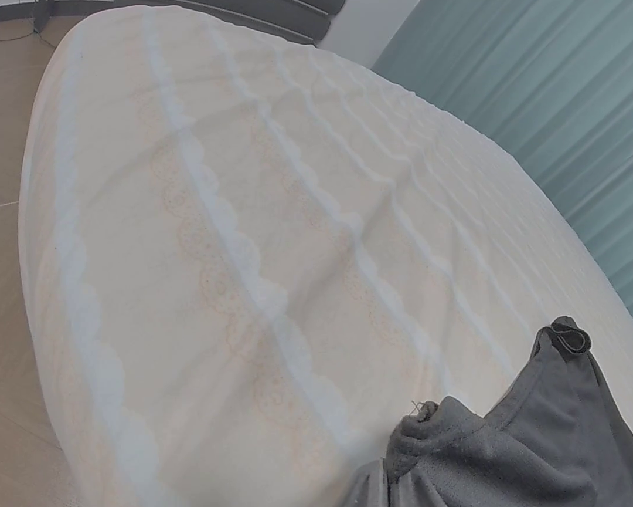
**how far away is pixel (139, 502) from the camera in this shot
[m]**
0.076 metres

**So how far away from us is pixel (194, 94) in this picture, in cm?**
23.2 centimetres

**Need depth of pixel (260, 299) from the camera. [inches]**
5.5 inches

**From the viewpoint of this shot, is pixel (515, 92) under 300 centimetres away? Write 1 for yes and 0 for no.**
1

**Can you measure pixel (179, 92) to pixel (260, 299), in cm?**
18.7 centimetres

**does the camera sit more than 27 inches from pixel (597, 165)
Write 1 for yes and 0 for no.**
1

